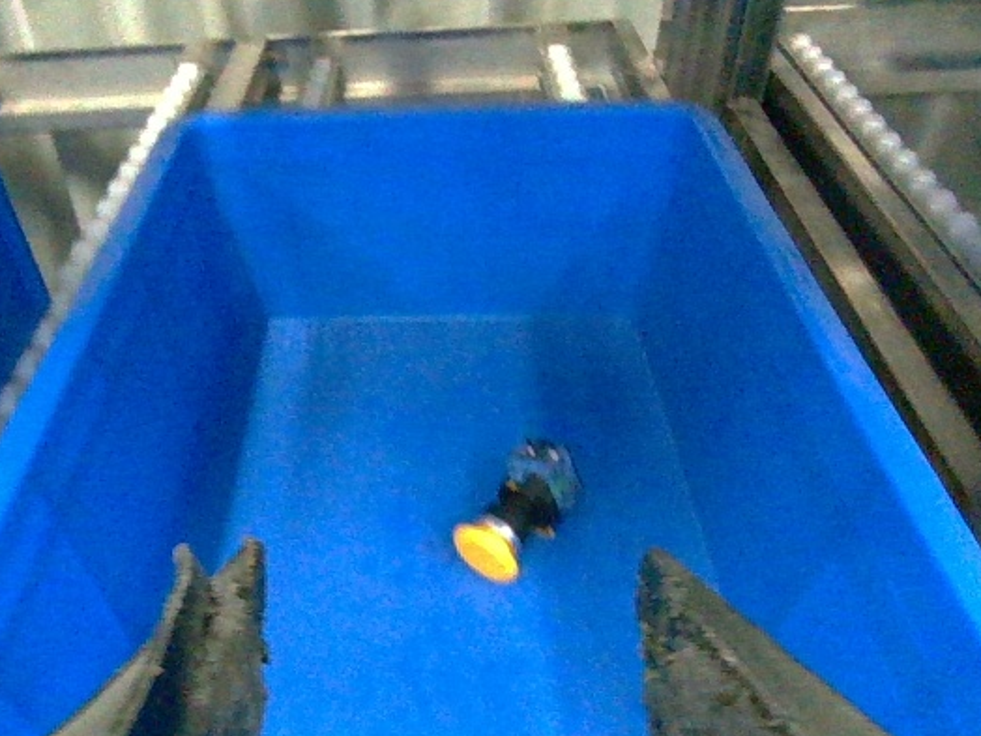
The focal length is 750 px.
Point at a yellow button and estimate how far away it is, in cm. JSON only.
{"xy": [485, 549], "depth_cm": 41.1}
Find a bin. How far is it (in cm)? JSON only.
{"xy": [336, 308], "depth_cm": 58.9}
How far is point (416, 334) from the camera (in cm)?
57.8
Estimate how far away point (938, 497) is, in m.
0.254
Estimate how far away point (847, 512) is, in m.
0.288
